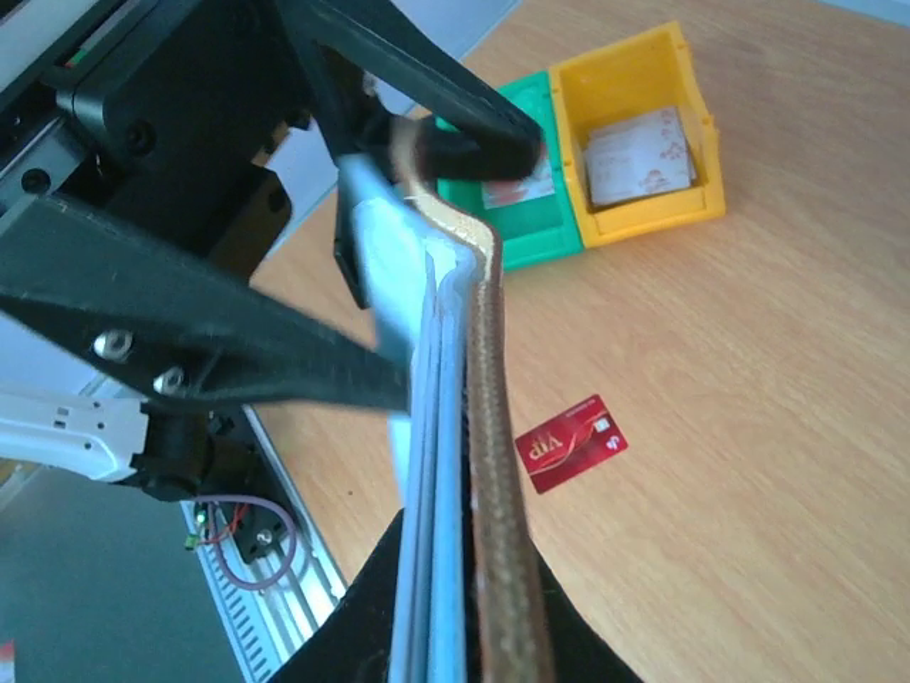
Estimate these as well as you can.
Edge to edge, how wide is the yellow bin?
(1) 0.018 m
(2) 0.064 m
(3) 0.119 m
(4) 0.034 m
3
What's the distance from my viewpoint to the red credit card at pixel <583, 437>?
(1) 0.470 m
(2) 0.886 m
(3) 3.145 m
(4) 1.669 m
1
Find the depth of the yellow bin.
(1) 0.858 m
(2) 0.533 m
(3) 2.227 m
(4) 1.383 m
2
